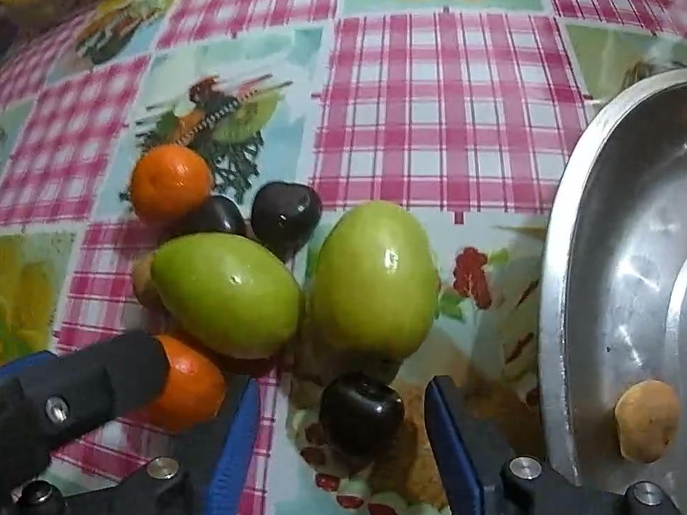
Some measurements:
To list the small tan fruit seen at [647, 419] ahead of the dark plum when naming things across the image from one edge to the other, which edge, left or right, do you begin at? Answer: right
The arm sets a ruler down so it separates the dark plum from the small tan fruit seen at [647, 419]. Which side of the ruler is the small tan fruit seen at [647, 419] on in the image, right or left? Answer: right
